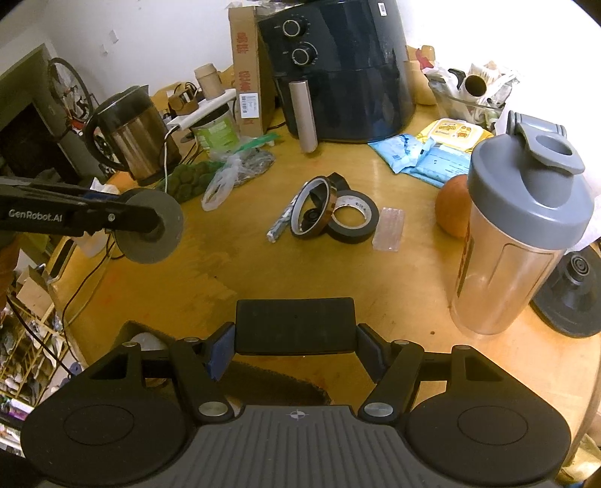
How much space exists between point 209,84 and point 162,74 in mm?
982

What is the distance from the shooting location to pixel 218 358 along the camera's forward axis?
0.343 ft

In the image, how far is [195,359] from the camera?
3.23 inches

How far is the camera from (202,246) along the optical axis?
42.4 cm

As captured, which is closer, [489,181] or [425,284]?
[489,181]

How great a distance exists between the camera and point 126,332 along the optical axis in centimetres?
26.1

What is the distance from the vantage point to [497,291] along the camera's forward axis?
6.55 inches

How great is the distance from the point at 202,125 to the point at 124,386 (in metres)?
0.60

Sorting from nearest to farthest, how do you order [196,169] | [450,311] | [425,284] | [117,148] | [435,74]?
1. [450,311]
2. [425,284]
3. [435,74]
4. [196,169]
5. [117,148]

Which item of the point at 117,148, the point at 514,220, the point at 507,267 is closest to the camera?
the point at 514,220

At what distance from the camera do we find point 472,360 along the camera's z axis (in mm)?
74

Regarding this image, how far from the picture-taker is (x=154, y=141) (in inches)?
24.34

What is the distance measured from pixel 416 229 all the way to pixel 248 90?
44.6 cm

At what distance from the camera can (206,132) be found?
1.784 ft

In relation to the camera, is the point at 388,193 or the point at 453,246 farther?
the point at 388,193

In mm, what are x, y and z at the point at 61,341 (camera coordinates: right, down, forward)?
(-459, 155, 388)

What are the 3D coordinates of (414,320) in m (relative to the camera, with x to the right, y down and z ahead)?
(0.118, 0.059, 0.263)

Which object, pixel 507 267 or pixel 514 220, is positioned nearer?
pixel 514 220

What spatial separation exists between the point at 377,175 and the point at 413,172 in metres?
0.06

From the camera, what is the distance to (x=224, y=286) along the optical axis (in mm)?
361

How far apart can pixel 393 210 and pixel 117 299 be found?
1.495ft

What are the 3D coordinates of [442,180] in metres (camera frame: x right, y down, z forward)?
(0.204, -0.114, 0.346)

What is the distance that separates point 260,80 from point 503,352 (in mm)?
611
